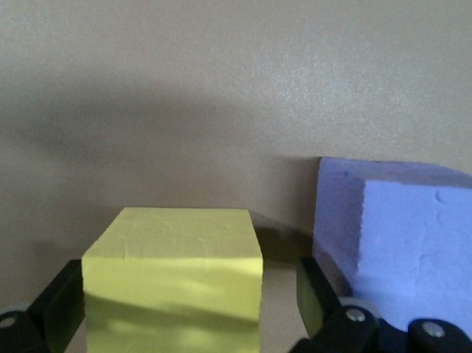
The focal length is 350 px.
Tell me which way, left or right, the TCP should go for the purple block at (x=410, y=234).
right
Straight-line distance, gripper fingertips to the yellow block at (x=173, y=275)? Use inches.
roughly 1.8 inches
